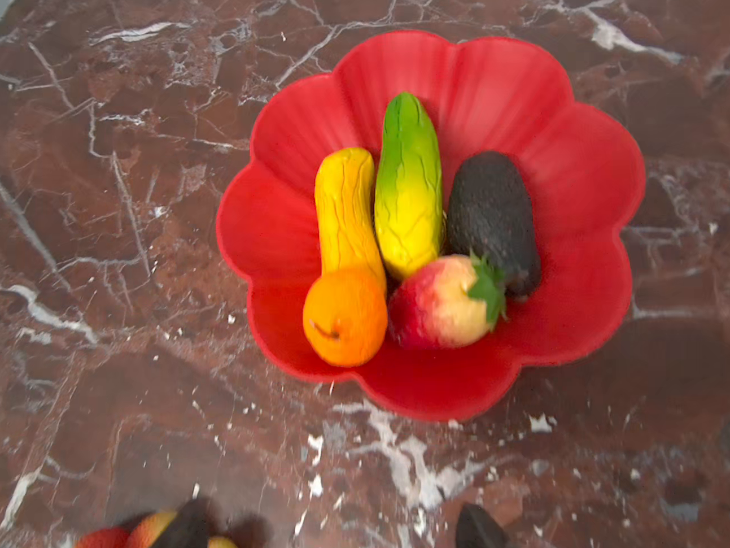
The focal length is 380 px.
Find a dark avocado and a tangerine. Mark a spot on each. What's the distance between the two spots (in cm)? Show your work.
Dark avocado: at (494, 220), depth ≈ 22.6 cm
Tangerine: at (344, 319), depth ≈ 20.1 cm
Offset across the image ≈ 10.5 cm
Depth offset = 22.6 - 20.1 = 2.5 cm
Straight-line distance = √(offset across the image² + depth offset²) = √(10.5² + 2.5²) = 10.8 cm
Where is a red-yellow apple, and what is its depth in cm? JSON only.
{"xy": [441, 302], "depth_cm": 20.8}
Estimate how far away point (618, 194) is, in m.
0.219
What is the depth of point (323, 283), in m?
0.212
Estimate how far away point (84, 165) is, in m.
0.375
